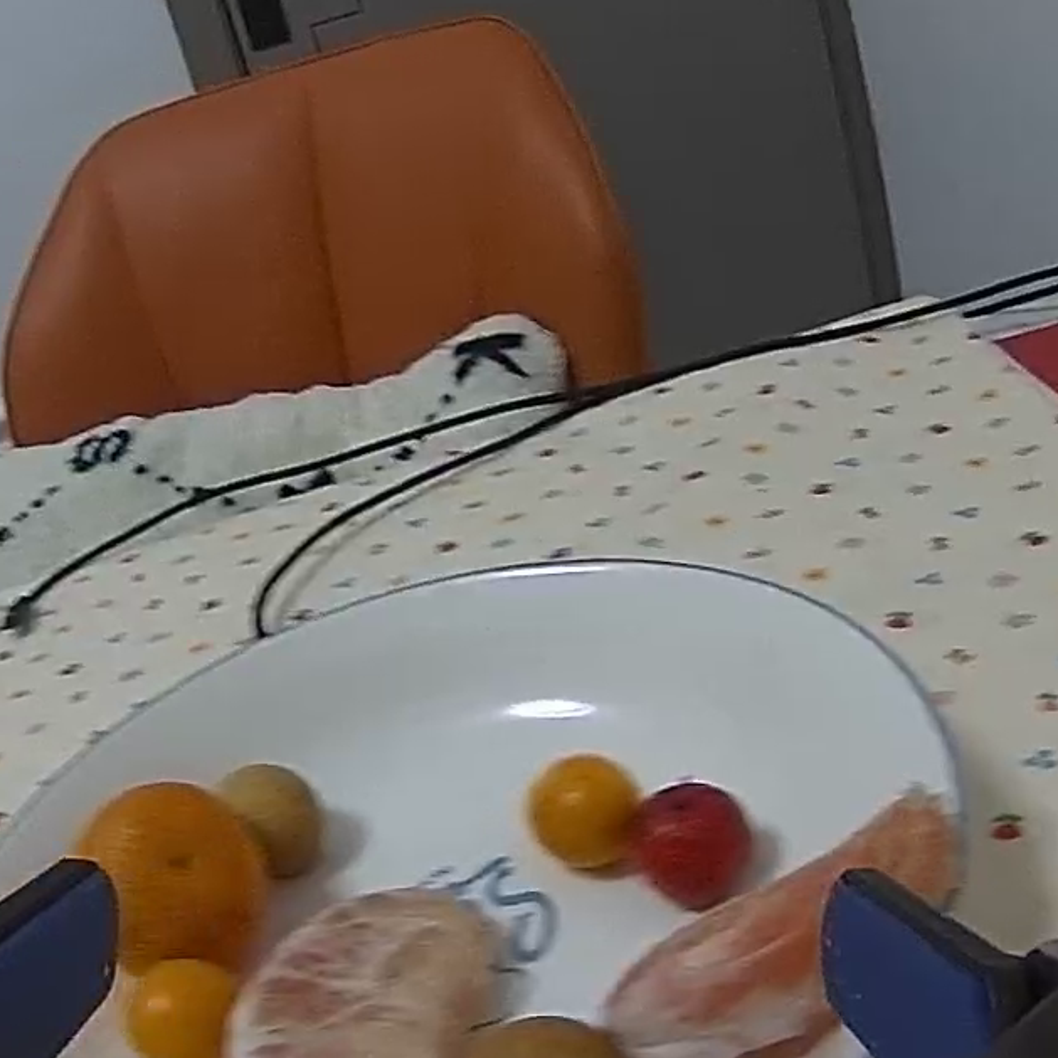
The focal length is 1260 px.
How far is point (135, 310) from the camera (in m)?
0.869
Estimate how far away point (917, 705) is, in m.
0.223
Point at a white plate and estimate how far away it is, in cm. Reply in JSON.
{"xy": [766, 646], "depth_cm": 26.7}
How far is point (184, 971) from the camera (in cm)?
23.2
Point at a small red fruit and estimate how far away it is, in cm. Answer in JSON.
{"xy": [693, 841], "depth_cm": 23.5}
